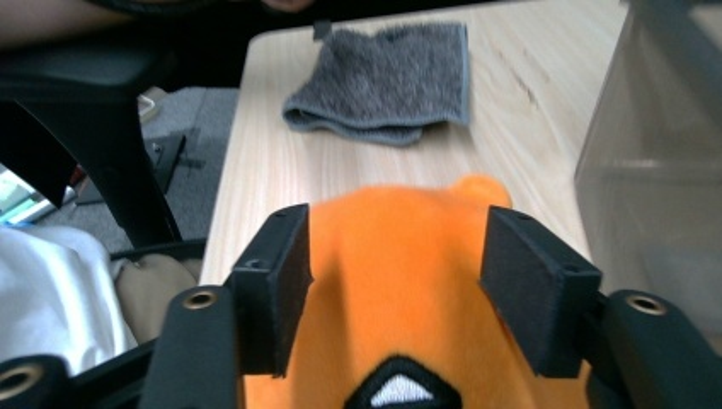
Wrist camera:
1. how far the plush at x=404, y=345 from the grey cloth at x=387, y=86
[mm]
Around 262 millimeters.
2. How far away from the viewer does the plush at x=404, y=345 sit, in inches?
About 3.0 inches from the camera.
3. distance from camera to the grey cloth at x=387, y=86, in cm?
It's roughly 30.5 centimeters from the lens.
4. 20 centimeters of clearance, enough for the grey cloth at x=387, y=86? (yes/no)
Yes.
